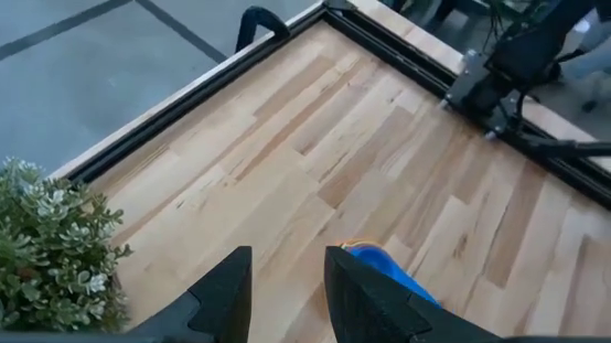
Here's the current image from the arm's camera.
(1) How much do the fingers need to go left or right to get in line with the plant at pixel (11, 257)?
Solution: Left by 6.5 inches
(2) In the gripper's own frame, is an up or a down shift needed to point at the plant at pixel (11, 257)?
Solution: Down
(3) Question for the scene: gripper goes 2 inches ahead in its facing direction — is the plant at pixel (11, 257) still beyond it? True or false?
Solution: True
